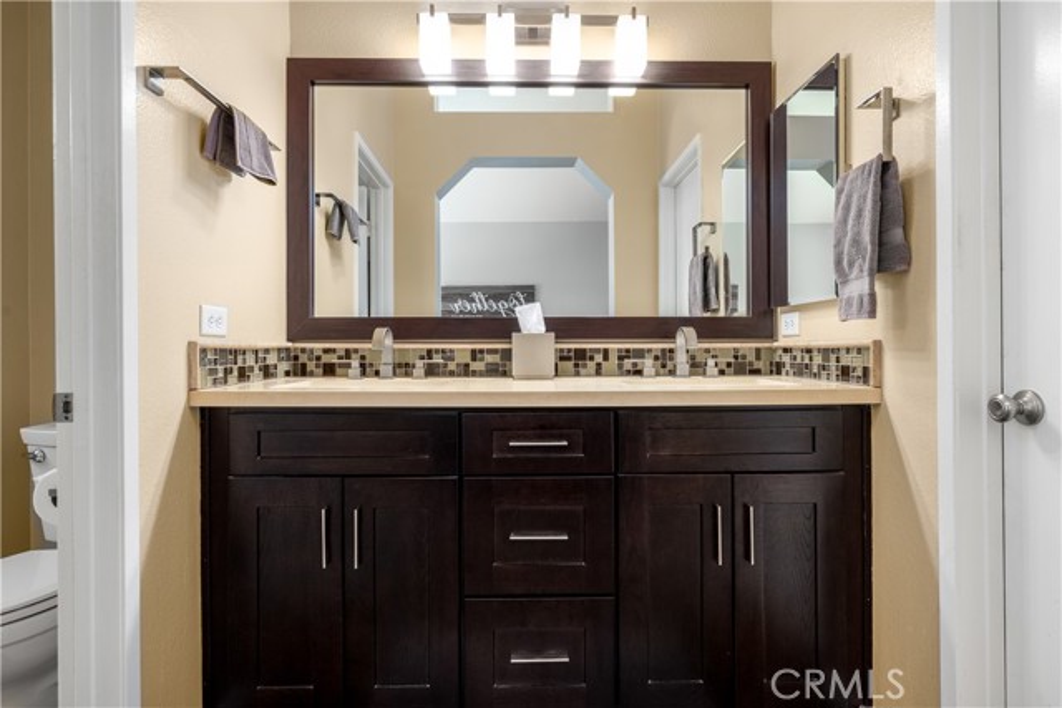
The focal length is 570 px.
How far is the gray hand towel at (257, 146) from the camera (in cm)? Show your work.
Endpoints: (232, 107), (275, 185)
Physical span: about 23.9 cm
Span in pixels = sqrt((275 - 232)^2 + (185 - 107)^2) = 89 px
Depth = focal length * physical span / span in pixels = 570 * 23.9 / 89 = 153.1 cm
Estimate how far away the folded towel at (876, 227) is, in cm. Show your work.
Endpoints: (873, 157), (872, 318)
Physical span: about 37.3 cm
Span in pixels = sqrt((873 - 872)^2 + (318 - 157)^2) = 161 px
Depth = focal length * physical span / span in pixels = 570 * 37.3 / 161 = 132.1 cm
